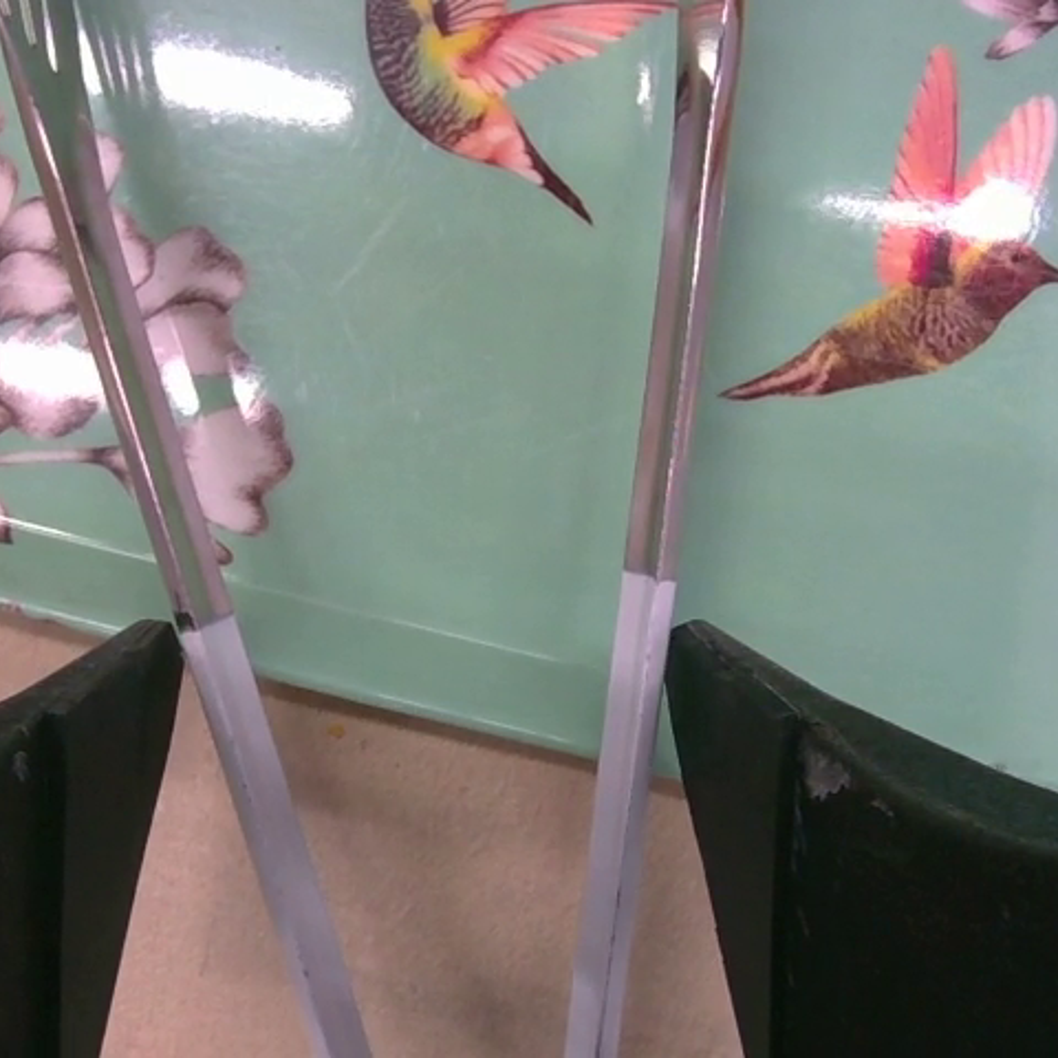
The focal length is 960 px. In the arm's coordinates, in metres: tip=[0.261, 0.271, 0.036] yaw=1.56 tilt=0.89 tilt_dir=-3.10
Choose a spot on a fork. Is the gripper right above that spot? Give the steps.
Fork: at (54, 109)
Spot straight below the gripper: (431, 630)
Offset right in the picture ≈ -0.064 m
Offset up in the picture ≈ 0.091 m
Picture right, in the arm's axes = (cos(yaw), sin(yaw)) = (cos(1.56), sin(1.56)) = (0.011, 1.000)
Picture up, in the arm's axes = (-sin(yaw), cos(yaw)) = (-1.000, 0.011)
Move = offset right × picture right + offset up × picture up = -0.064 × (0.011, 1.000) + 0.091 × (-1.000, 0.011) = (-0.092, -0.063) m
Goal = tip + move = (0.261, 0.271) + (-0.092, -0.063) = (0.169, 0.208) m
Length of the move = √((-0.092)² + (-0.063)²) = 0.112 m
Lined up (within 0.02 m)? 0.112 ≥ 0.02, so no
